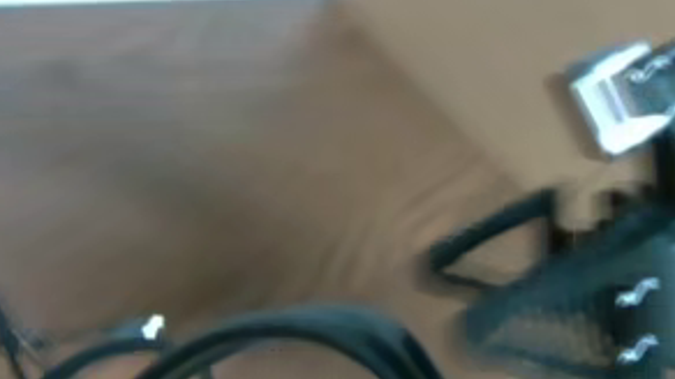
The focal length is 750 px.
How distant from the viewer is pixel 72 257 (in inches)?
20.29

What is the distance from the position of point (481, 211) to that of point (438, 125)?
143 mm

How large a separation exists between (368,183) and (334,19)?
1.014 ft

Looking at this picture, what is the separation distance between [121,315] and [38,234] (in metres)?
0.07

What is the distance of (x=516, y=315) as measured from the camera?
23.8 centimetres

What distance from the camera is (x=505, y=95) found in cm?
91.9

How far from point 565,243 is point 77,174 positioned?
1.218 ft

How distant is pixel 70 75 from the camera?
2.116 ft

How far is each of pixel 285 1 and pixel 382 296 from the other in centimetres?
44.6

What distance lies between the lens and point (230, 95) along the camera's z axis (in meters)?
0.75

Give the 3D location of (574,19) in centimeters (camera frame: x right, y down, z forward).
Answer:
(27.1, -19.5, 84.7)

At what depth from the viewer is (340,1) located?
40.14 inches

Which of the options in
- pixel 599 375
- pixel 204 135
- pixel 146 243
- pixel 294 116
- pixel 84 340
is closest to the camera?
pixel 599 375

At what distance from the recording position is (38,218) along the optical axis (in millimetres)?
525

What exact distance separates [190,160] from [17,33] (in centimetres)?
16.0

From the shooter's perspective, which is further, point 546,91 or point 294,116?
point 546,91

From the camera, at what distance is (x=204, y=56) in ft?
2.52

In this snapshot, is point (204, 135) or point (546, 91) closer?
point (204, 135)

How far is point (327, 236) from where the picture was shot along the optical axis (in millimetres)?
669

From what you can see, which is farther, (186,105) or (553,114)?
(553,114)

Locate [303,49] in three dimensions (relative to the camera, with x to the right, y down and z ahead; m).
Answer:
(-0.033, -0.157, 0.890)

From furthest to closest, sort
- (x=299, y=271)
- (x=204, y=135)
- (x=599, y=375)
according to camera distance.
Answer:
1. (x=204, y=135)
2. (x=299, y=271)
3. (x=599, y=375)

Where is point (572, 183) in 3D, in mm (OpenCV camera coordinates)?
(288, -9, 896)
